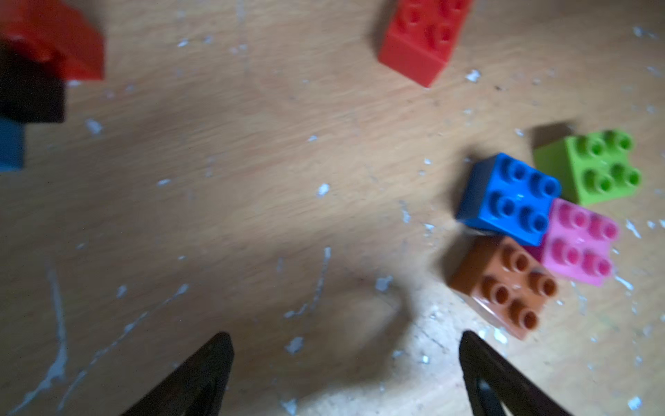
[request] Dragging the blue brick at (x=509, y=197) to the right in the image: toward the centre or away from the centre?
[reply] away from the centre
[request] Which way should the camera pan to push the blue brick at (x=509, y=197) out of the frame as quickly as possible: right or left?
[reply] left
